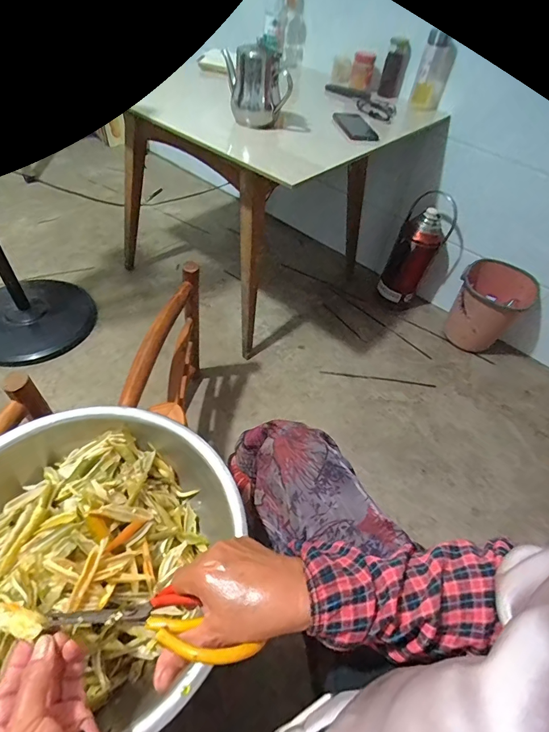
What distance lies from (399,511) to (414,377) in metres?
0.498

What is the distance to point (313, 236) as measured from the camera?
1.649 meters

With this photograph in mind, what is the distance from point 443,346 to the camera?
1.426m

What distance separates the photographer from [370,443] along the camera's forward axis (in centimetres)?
110.2

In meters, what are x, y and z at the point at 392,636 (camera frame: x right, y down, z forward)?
(0.099, 0.227, 0.315)

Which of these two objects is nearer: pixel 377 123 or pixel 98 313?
pixel 377 123

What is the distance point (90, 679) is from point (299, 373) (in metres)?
0.930

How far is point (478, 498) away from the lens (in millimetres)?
1027

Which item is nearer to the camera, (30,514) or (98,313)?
(30,514)

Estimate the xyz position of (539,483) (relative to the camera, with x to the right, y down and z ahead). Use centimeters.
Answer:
(78.4, 34.9, 111.4)

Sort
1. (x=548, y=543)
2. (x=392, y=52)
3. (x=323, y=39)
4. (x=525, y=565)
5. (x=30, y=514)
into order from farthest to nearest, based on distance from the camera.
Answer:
(x=323, y=39), (x=392, y=52), (x=548, y=543), (x=30, y=514), (x=525, y=565)

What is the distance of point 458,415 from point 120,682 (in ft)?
3.702

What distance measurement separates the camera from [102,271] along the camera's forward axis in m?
1.472

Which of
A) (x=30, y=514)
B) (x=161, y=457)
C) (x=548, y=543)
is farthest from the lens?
(x=548, y=543)

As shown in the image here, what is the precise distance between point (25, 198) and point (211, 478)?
6.636ft

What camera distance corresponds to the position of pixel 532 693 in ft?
0.678

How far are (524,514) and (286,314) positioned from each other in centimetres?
94.5

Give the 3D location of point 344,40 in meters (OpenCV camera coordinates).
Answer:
(0.227, -1.053, 1.217)

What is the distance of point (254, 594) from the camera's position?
31.2 cm

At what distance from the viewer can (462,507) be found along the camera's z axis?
39.56 inches

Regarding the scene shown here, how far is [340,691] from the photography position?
354 mm

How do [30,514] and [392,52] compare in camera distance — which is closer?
[30,514]

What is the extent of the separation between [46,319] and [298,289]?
88.5cm
